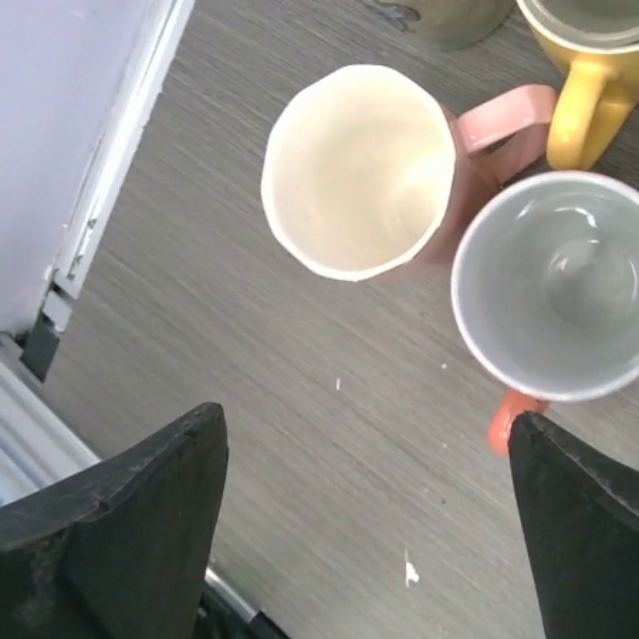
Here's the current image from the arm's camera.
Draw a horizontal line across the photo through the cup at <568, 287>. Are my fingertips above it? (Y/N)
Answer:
N.
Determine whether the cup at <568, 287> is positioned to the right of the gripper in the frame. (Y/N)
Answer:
Y
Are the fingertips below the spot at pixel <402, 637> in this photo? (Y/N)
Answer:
N.
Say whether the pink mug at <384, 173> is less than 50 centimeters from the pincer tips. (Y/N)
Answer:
Y
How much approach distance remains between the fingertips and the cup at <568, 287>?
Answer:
Roughly 13.4 centimeters ahead of the tips.
